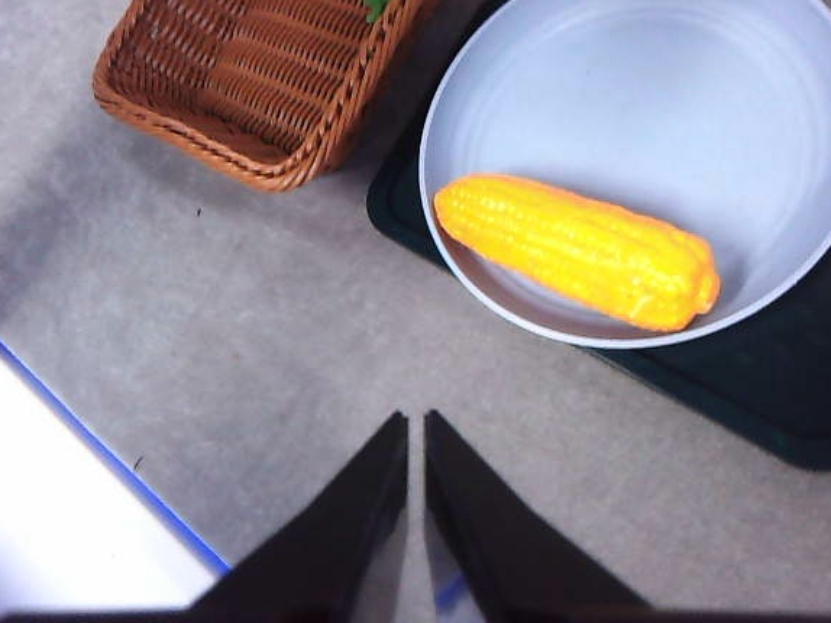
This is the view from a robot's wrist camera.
Q: The corn located at (576, 249) — real length, in inches? Roughly is fine. Don't use digits.
A: five inches
Q: What gripper opening do I need for the corn located at (576, 249), in inches? Roughly is fine. Don't use digits.
A: two inches
Q: Of the basket located at (249, 65) and the plate located at (749, 58), which is a longer way from the camera?
A: the basket
Q: Distance of the corn located at (576, 249) relative to the plate located at (749, 58), in inches? Roughly is fine. Don't use digits.
A: five inches
Q: Find the depth of the corn located at (576, 249). Report lengths in inches. Roughly is fine. Don't use digits.
A: eleven inches
